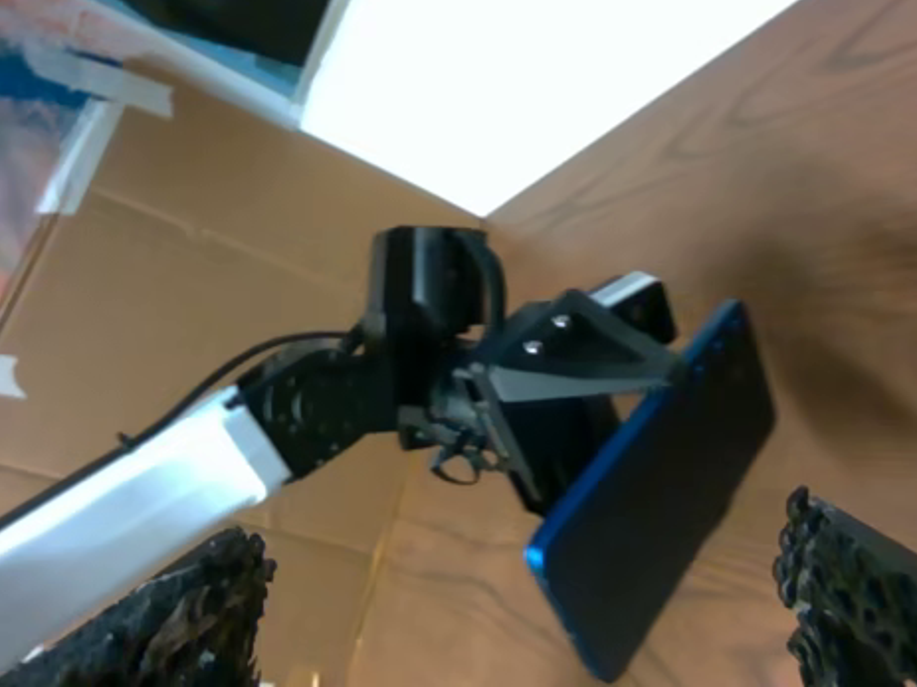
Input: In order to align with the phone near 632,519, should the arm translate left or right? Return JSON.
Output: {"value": "right"}
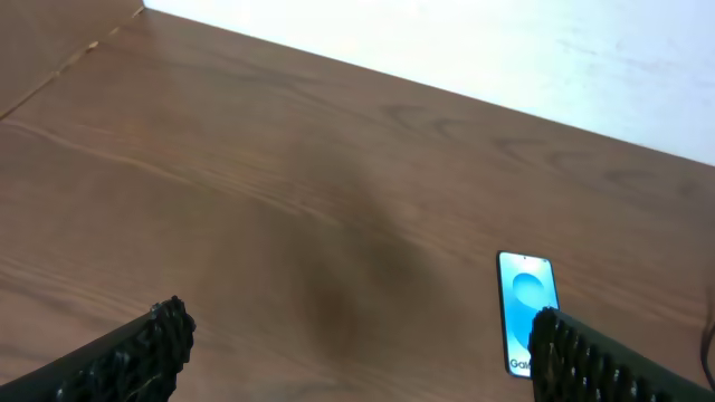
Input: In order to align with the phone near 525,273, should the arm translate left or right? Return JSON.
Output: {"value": "right"}
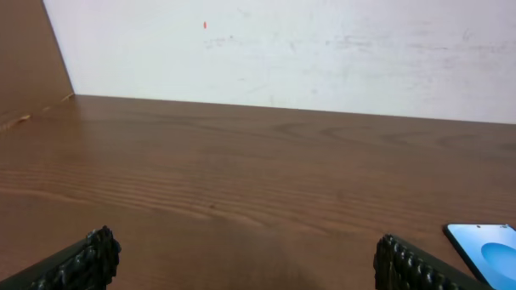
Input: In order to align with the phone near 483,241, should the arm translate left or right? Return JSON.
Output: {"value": "right"}
